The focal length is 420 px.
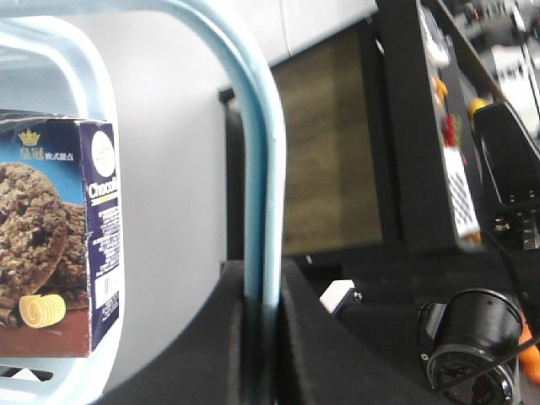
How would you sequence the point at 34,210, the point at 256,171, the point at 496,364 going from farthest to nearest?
the point at 496,364 > the point at 34,210 > the point at 256,171

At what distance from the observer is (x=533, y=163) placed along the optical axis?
286 mm

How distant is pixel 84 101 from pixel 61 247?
8.8 centimetres

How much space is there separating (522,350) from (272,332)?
0.945 feet

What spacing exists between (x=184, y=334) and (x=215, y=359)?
11mm

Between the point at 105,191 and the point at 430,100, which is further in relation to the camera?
the point at 430,100

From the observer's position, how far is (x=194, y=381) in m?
0.063

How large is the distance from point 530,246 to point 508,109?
9.4 centimetres

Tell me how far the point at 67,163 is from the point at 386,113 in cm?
104.5

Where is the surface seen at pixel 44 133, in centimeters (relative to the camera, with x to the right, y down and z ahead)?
(-11.1, -2.6, 21.7)

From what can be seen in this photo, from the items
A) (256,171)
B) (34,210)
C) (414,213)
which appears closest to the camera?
(256,171)

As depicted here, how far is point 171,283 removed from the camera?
1247mm

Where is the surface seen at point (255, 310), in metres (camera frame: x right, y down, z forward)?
(-0.001, 0.029, 0.096)

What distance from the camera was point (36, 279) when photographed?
0.222 m

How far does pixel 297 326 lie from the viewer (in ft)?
0.267

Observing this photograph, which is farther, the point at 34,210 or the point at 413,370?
the point at 413,370

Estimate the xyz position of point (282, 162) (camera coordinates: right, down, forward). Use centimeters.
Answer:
(0.5, -0.5, 9.6)

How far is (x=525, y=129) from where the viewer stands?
0.289 meters

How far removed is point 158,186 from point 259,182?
121.8cm

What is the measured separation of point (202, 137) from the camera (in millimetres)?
1490

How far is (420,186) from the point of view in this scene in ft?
3.334

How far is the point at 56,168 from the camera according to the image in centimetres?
22.0

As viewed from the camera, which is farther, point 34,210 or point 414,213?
point 414,213
